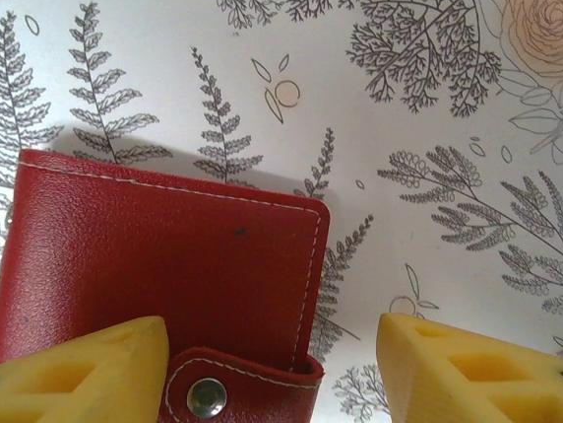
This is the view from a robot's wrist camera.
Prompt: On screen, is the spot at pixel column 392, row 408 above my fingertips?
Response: No.

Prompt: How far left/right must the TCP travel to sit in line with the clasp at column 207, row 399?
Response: Left 1.5cm.

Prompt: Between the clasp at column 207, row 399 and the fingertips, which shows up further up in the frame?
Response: The fingertips.

